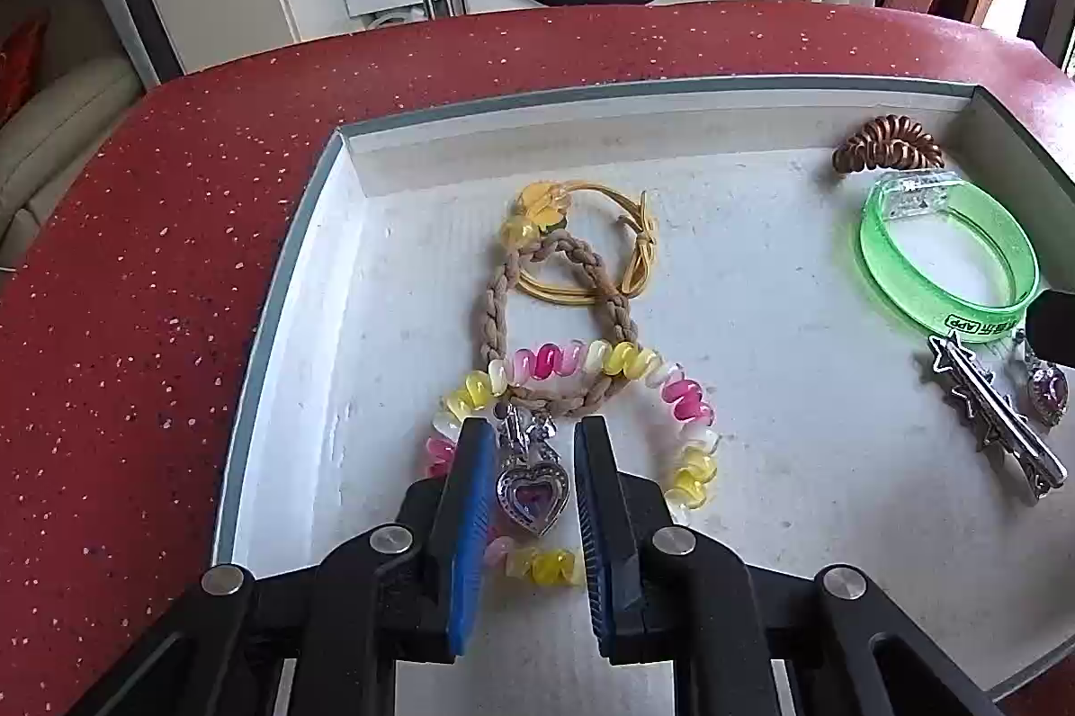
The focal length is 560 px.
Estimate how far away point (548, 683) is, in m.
0.102
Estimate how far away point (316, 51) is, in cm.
34.4
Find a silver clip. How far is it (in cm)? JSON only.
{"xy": [957, 364], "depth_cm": 13.0}
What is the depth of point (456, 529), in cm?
7.8
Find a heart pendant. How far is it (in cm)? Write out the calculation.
Pixel: (532, 494)
Edge pixels: (505, 467), (561, 511)
Span in pixels = sqrt((561 - 505)**2 + (511 - 467)**2) = 71 px
Real span ~ 1.7 cm
Depth = focal length * real span / span in pixels = 560 * 1.7 / 71 = 13.4 cm
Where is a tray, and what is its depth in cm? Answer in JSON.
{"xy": [846, 457], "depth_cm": 12.6}
